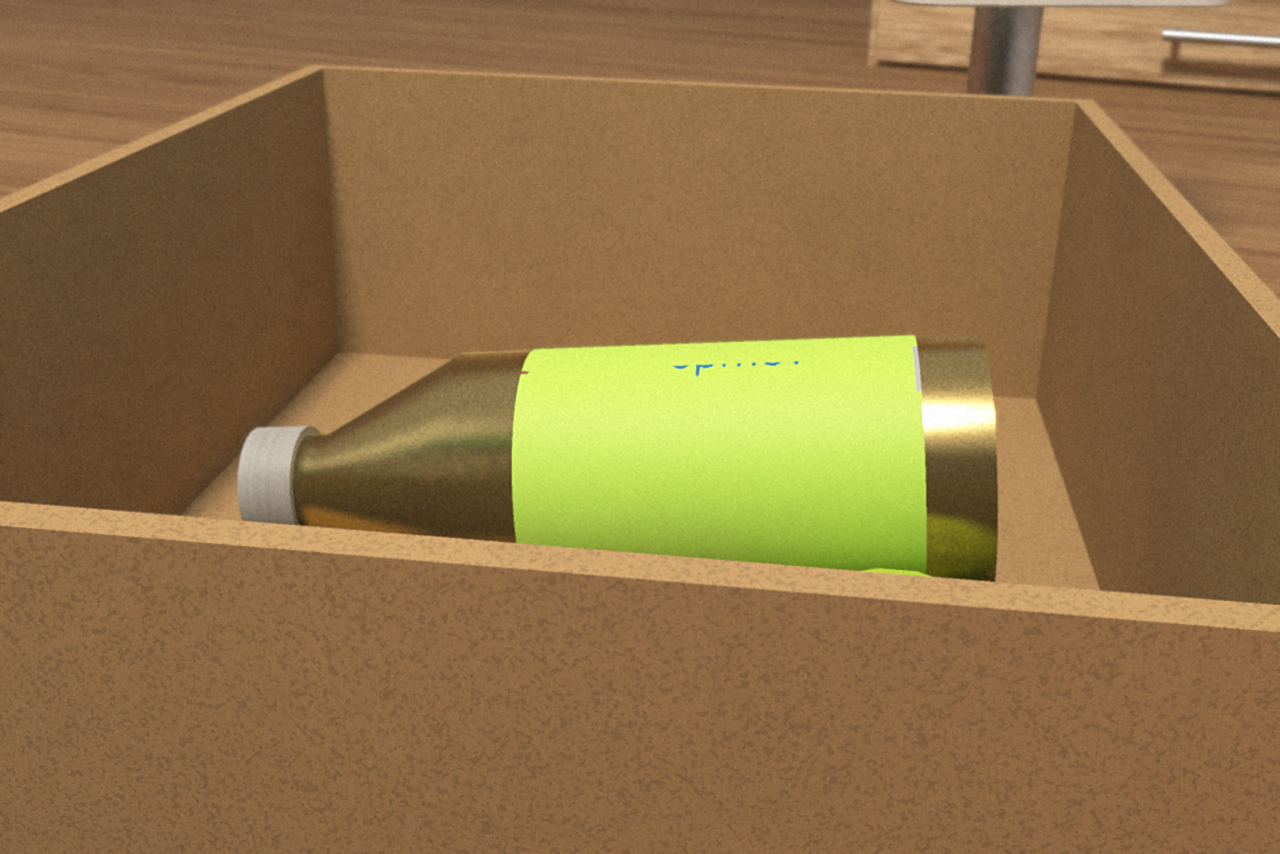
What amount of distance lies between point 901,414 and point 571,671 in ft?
0.466

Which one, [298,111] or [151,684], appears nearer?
[151,684]

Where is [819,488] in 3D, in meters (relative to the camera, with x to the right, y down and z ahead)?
(0.039, 0.013, 0.314)

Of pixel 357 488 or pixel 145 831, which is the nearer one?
pixel 145 831

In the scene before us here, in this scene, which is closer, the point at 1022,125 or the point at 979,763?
the point at 979,763

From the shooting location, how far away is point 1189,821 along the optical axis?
7.46 inches

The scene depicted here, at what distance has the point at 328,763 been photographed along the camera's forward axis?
20.4cm

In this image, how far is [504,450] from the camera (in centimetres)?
32.4

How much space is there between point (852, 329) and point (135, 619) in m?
0.415

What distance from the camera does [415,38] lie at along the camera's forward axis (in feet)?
5.027

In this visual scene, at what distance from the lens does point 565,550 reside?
194 mm

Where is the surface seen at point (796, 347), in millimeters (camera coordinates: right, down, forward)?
(36, -18, 334)

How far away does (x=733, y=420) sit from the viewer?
31.9 centimetres

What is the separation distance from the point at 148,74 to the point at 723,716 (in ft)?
4.006

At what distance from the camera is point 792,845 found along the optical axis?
19.9 cm

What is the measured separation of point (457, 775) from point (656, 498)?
12.5cm

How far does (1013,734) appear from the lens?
0.188 m

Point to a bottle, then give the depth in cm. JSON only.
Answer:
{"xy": [669, 454], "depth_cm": 31.9}
